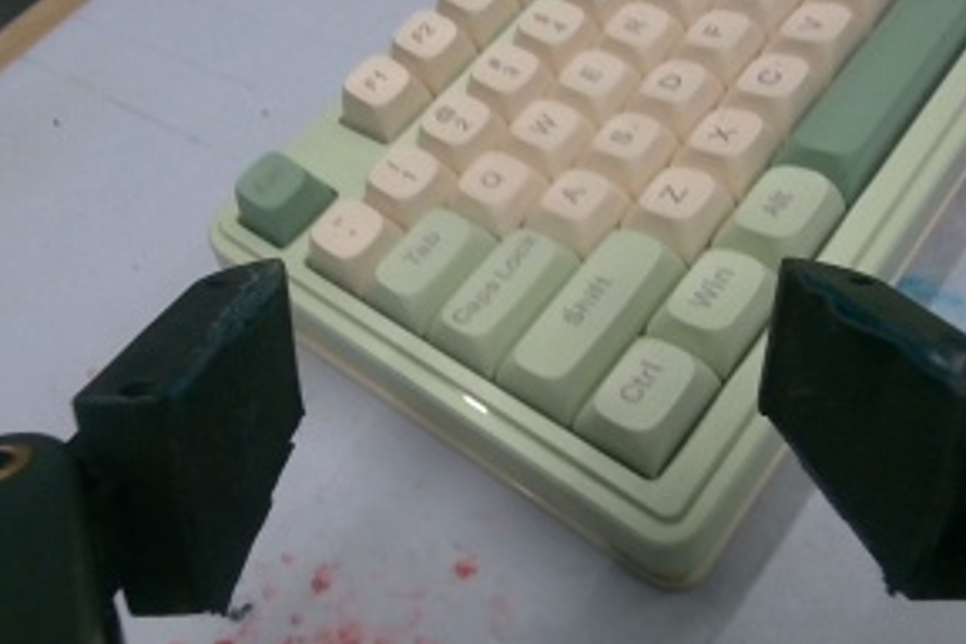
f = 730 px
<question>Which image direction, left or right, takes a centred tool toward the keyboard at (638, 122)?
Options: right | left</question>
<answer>right</answer>
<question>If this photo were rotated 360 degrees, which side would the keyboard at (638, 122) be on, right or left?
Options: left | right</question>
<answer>right</answer>
